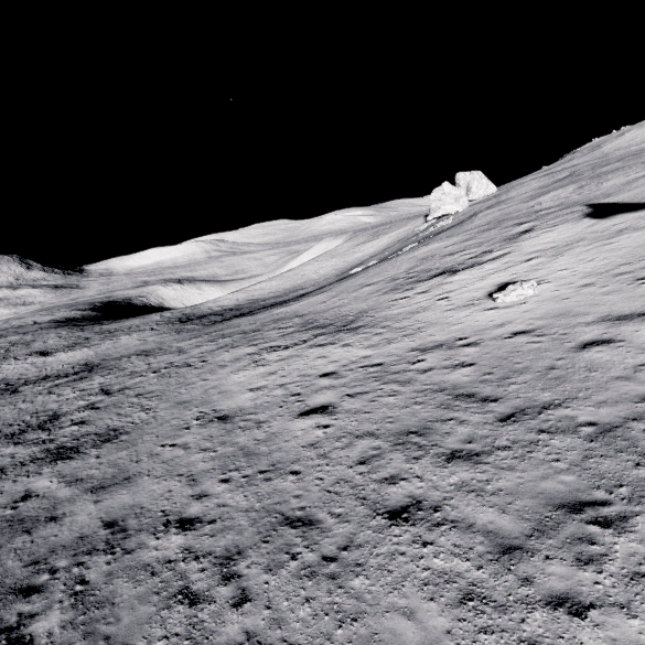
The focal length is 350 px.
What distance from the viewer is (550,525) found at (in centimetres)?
657

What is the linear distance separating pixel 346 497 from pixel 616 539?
531 cm

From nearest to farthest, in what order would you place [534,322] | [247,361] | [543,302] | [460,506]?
1. [460,506]
2. [534,322]
3. [543,302]
4. [247,361]

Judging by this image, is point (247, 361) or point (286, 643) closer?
point (286, 643)

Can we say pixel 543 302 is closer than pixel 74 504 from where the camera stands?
No

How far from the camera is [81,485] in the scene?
13.4 metres

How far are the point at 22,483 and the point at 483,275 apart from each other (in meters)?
25.0

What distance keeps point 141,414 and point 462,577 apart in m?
17.4

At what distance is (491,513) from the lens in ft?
23.6

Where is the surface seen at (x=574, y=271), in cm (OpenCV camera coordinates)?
(1241, -250, 1697)

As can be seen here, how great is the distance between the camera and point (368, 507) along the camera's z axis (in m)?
8.37

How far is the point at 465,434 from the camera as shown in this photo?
9.59 meters

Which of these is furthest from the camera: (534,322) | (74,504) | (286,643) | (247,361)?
(247,361)

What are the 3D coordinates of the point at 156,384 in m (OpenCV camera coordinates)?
(-10.95, 4.05, 23.66)

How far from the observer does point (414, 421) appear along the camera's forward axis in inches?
430

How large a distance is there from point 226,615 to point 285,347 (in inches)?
642

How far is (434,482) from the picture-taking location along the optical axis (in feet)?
27.6

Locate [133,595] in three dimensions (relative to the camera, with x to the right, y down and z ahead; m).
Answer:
(-4.13, 5.99, 8.02)

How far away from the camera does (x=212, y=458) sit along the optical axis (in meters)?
12.6

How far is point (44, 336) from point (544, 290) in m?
78.8

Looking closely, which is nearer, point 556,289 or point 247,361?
point 556,289

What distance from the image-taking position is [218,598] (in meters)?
7.34

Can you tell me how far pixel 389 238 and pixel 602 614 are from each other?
70.3 m
